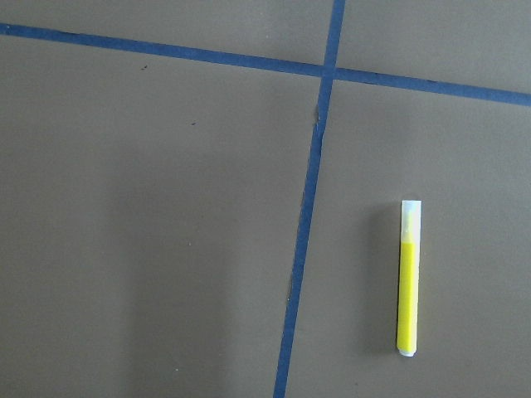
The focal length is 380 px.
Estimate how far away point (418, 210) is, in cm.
32.9
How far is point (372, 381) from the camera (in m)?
0.340
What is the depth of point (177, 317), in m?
0.343
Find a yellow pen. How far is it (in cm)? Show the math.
Pixel: (410, 234)
Edges: (406, 356), (411, 201)
Size in pixels = √((411 - 406)² + (356 - 201)²) = 155 px
True size ≈ 13.4 cm
Distance = focal length × true size / size in pixels = 380 × 13.4 / 155 = 32.9 cm
